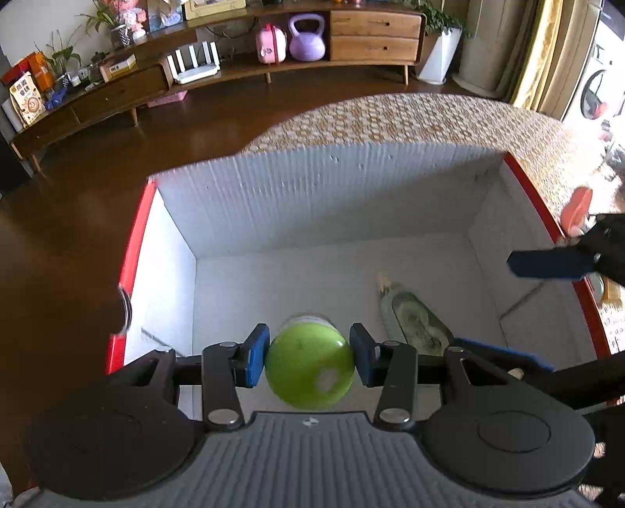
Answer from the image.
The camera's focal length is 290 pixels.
[request] Say the depth of the wooden sideboard at (234, 67). (Unit: millimetres)
[reply] 1288 mm.
[request] Which is closer to the camera if you compare the green-lidded jar at (309, 367) and the white box at (328, 195)?
[reply] The green-lidded jar.
[request] Which one is less deep in the scene, the surface at (527, 363) or the surface at (376, 154)?
[reply] The surface at (527, 363).
[request] I want the one farther from the camera, the surface at (470, 148) or the surface at (445, 90).
[reply] The surface at (445, 90).
[request] The surface at (272, 158) is how far from the camera in millimetres?
[reply] 185 mm.
[request] Camera distance of the surface at (409, 143) in millimetres?
[reply] 184 mm.
[request] How far back from the lens is the surface at (191, 322) in millimetres?
[reply] 230 mm.
